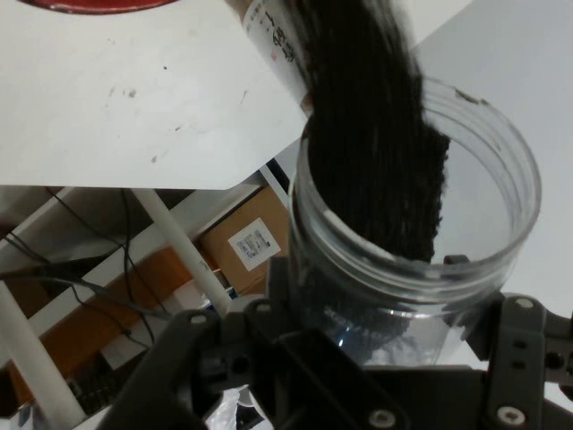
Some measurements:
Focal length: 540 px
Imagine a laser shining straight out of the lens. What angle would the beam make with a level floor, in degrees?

7

